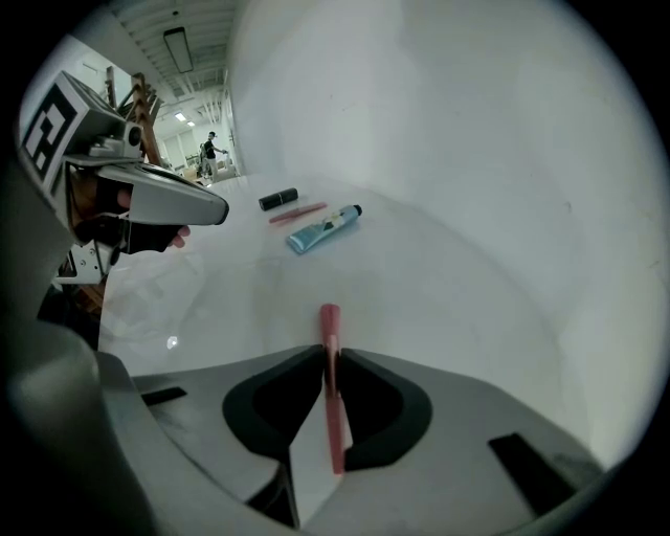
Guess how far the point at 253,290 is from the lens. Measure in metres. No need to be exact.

Roughly 0.15 meters.

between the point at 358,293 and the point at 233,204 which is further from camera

the point at 233,204

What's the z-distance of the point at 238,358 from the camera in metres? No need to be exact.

I'd estimate 0.10 meters.

